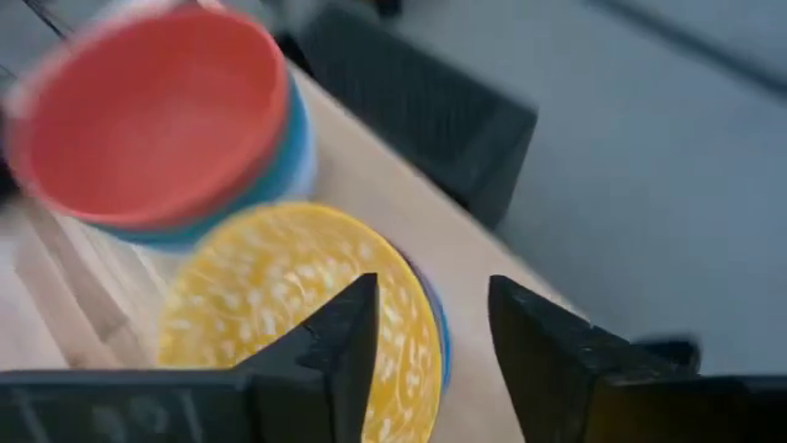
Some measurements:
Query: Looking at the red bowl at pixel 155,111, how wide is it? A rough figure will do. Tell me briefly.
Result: About 0.14 metres.
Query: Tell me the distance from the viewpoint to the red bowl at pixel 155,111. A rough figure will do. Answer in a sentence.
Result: It's 0.26 metres away.
